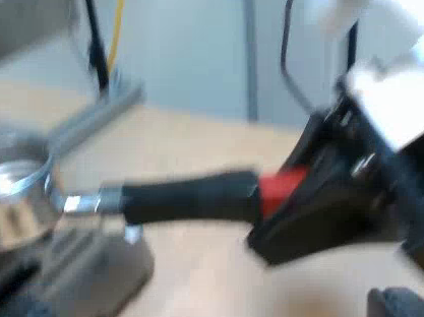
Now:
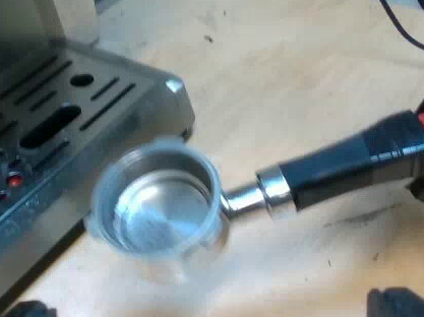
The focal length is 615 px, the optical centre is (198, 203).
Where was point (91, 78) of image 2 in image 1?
[51, 232]
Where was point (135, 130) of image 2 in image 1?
[96, 279]
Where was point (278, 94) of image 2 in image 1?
[233, 230]
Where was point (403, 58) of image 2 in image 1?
hidden
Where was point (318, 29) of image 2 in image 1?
[265, 166]
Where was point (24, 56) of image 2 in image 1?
out of view
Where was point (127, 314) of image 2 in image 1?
out of view
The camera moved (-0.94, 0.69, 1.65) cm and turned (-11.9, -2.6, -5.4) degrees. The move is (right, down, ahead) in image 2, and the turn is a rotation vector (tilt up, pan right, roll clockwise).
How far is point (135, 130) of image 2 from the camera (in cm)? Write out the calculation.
In image 1: (96, 279)
Lens distortion: small
Corrected for the turn = (96, 279) rotated by (11.9, 2.6, 5.4) degrees = (124, 142)
Disparity in y = 142 - 130 = 12 px
Pixels from centre = 142 - 203 = -61 px
Depth = (focal length * move down - pixels from centre * move ahead) / disparity = (615 * 0.69 - (-61) * 1.65) / 12 = (424.35 - (-100.65)) / 12 = 525 / 12 = 43.8 cm
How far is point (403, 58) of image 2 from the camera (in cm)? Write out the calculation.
In image 1: hidden, so can't triangulate
Depth by eye ~ 59.0 cm
